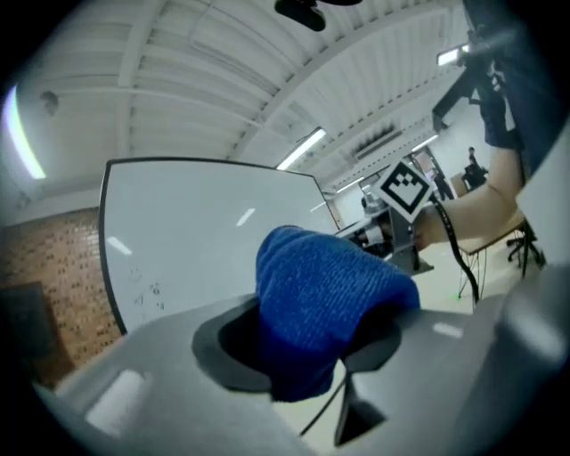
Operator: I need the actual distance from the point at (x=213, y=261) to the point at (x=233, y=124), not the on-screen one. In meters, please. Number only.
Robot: 1.665
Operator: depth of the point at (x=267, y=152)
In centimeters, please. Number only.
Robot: 194.7
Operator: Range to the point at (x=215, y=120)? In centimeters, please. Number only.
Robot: 111.9
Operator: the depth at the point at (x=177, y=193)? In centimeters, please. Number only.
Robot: 33.5
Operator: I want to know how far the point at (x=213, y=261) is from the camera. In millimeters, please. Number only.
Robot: 351
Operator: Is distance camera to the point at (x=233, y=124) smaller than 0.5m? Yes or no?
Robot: No.
